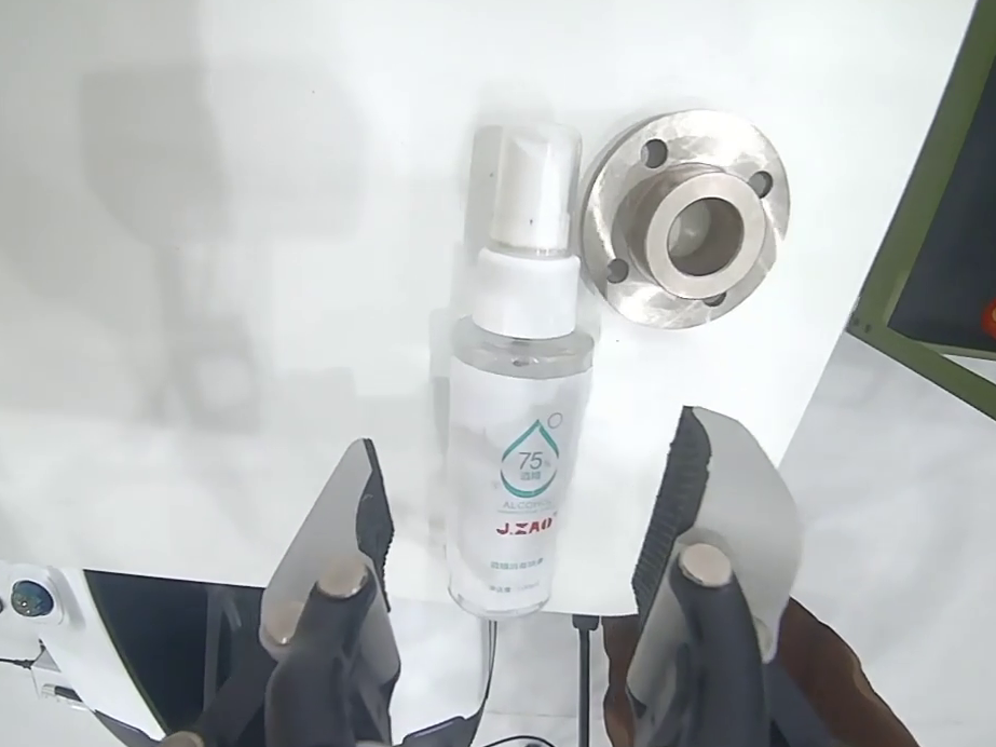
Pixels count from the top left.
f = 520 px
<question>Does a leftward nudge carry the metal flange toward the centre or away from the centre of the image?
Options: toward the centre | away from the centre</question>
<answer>toward the centre</answer>
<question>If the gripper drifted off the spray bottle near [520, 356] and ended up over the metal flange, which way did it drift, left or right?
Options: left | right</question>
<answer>right</answer>
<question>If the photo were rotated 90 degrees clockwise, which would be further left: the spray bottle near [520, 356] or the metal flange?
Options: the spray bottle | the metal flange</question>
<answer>the spray bottle</answer>
